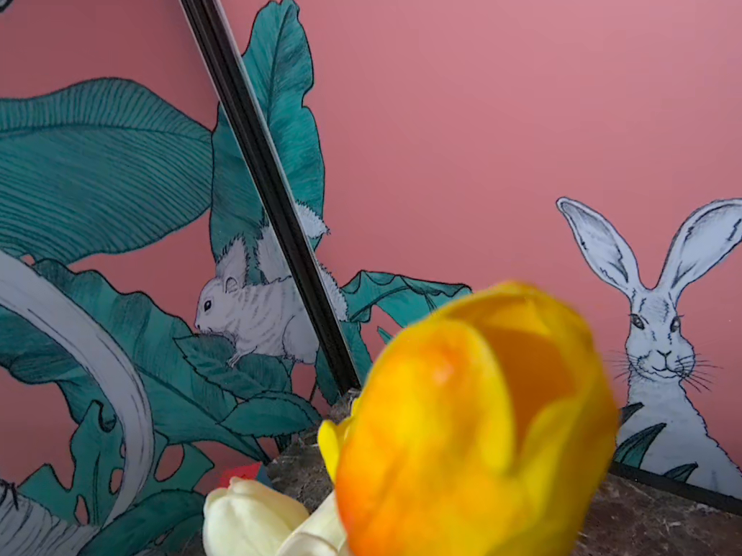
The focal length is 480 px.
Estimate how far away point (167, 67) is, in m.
0.641
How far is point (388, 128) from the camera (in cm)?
57.8
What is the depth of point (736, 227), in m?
0.397
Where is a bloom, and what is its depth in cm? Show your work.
Pixel: (463, 536)
Edge pixels: (357, 400), (589, 501)
Size in pixels = √((589 - 357)² + (501 - 400)²) = 253 px
Physical size ≈ 3.8 cm
Distance from the camera = focal length × physical size / size in pixels = 480 × 3.8 / 253 = 7.2 cm
